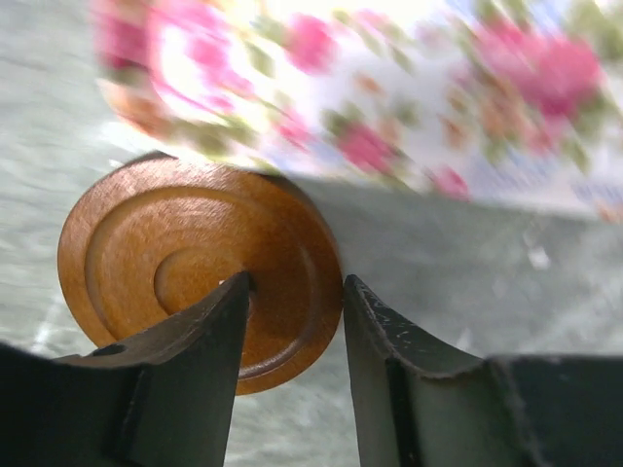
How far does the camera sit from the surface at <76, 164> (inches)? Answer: That's 5.4 in.
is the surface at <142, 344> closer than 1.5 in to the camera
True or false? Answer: False.
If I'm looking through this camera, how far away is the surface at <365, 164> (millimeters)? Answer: Somewhere near 128 mm.
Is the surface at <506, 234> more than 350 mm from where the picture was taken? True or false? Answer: False.
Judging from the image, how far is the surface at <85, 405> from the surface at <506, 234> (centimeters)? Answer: Approximately 14.5 cm.
